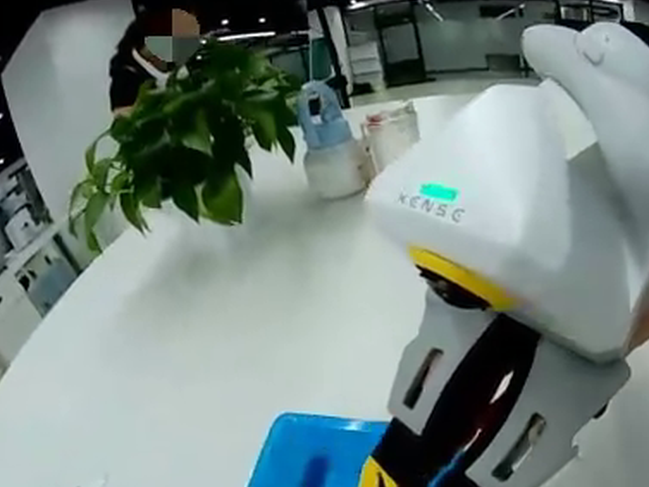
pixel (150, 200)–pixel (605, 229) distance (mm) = 486
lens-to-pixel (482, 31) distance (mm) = 4602
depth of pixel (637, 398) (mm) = 180
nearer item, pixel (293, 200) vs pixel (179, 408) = pixel (179, 408)
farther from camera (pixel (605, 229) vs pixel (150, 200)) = pixel (150, 200)
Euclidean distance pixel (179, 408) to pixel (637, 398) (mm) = 421
